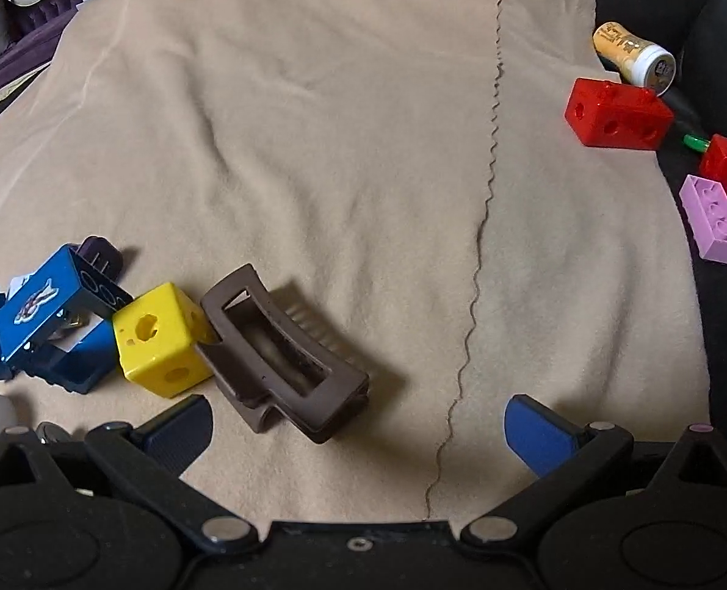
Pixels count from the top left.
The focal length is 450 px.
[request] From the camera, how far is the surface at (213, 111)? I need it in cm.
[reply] Its depth is about 32.6 centimetres.
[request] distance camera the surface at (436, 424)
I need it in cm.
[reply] The surface at (436, 424) sits about 18.5 centimetres away.
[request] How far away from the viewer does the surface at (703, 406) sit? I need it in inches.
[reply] Looks like 6.7 inches.
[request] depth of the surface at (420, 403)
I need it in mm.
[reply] Around 191 millimetres.
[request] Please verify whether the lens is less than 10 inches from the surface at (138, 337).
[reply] Yes.
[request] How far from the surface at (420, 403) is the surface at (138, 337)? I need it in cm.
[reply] My estimate is 12.6 centimetres.
